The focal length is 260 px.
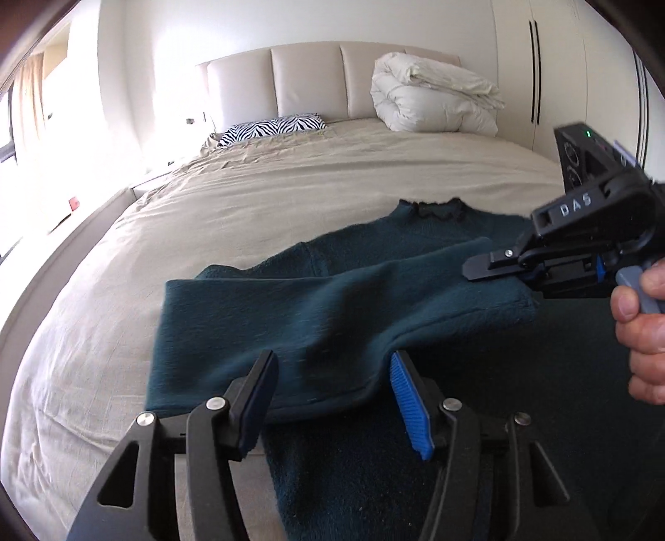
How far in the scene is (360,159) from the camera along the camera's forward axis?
57.5 cm

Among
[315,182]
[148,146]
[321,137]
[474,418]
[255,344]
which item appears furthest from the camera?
[148,146]

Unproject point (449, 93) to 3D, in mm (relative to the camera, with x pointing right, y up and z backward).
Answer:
(538, 878, -826)

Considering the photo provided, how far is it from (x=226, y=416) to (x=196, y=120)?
75.38 inches

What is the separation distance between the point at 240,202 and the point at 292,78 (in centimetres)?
134.8

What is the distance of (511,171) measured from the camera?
509 millimetres

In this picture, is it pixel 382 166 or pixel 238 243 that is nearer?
pixel 238 243

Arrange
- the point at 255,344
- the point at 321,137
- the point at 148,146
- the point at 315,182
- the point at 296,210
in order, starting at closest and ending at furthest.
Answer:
the point at 255,344
the point at 296,210
the point at 315,182
the point at 321,137
the point at 148,146

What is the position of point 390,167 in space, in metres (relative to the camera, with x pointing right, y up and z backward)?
(0.128, 0.257, -0.506)

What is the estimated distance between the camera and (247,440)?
65mm

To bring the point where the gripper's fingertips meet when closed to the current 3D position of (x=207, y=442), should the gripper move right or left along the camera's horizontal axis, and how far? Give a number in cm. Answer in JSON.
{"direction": "left", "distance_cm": 3.4}

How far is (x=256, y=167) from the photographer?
23.68 inches

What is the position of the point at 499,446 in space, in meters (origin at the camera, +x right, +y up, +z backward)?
(0.052, -0.050, -0.055)

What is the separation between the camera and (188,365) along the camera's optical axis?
134mm

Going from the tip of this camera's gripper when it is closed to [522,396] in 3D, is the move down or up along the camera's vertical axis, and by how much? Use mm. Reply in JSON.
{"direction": "down", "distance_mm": 41}

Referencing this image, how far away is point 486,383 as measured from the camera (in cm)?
13.9

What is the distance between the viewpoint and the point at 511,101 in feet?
3.917

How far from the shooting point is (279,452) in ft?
0.381

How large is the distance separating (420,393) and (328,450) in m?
0.069

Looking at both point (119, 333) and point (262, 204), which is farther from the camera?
point (262, 204)

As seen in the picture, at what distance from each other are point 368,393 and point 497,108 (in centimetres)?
145.6

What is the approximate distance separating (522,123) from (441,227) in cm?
196.9

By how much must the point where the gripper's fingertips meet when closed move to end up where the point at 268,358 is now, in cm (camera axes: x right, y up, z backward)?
(-2.7, 0.4, 2.8)

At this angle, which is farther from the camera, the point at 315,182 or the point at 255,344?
the point at 315,182

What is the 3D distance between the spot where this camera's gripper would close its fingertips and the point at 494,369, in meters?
0.115

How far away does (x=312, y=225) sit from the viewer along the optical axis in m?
0.318

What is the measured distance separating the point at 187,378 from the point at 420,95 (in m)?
1.241
